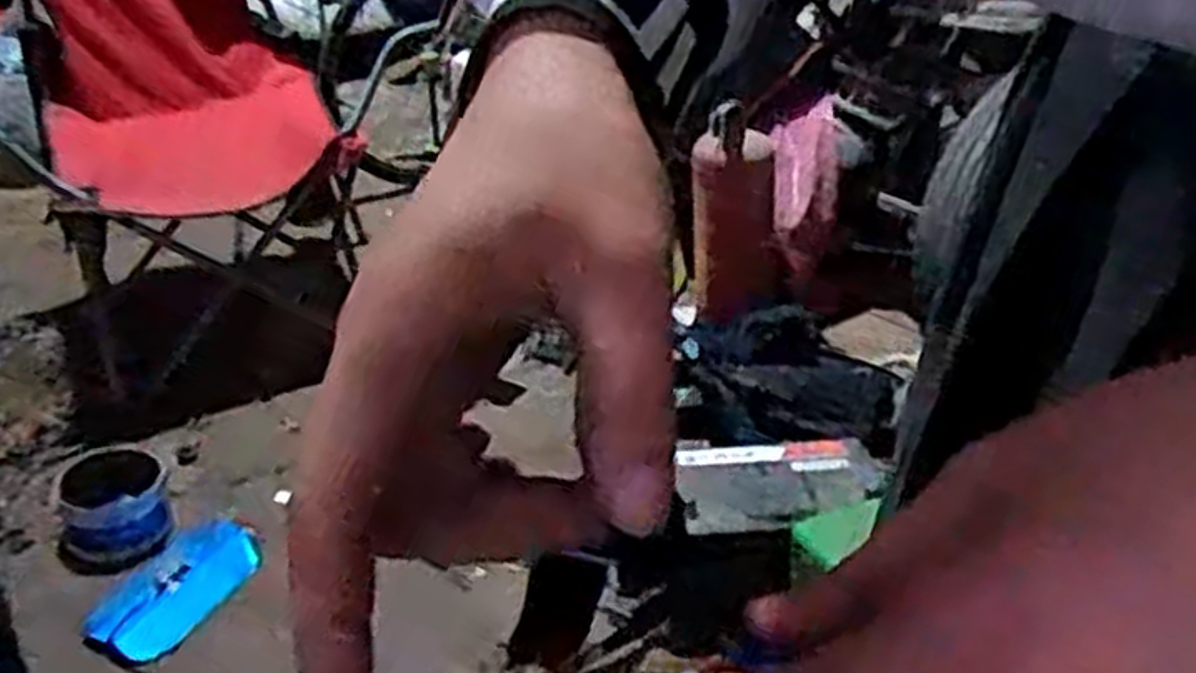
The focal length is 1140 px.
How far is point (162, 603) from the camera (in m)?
1.486
